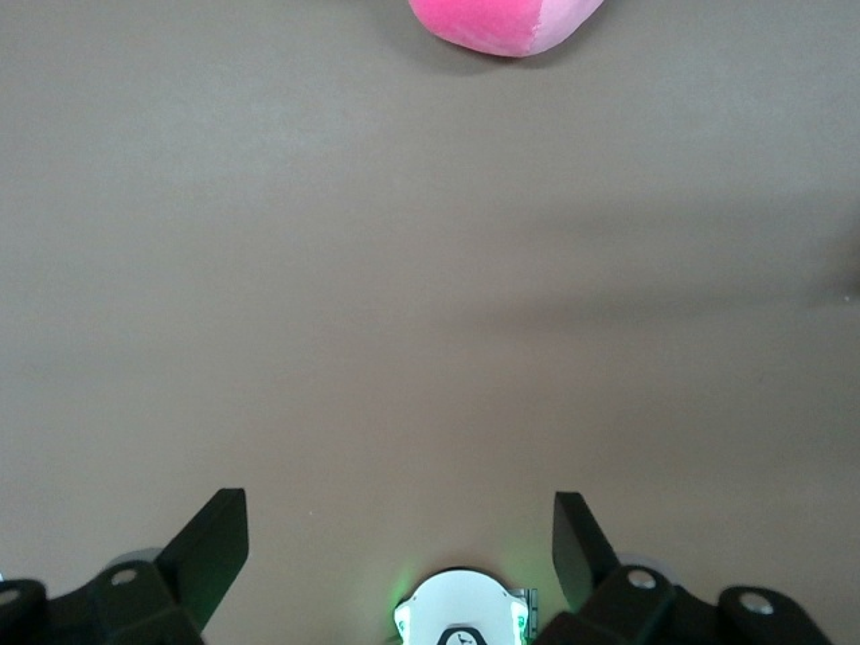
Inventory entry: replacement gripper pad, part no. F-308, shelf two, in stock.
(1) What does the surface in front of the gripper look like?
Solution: It is a plain, smooth, greyish-beige surface with a few soft shadows.
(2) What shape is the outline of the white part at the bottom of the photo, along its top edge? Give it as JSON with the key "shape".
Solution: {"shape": "rounded dome"}
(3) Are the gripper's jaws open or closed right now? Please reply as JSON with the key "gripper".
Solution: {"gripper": "open"}
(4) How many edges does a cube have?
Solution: 12 edges
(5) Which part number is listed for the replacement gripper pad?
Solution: F-308
(6) Measure how far the spot at (x=504, y=24) is from the gripper's fingertips. Use cm. Answer in JSON.
Solution: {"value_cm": 40.9}
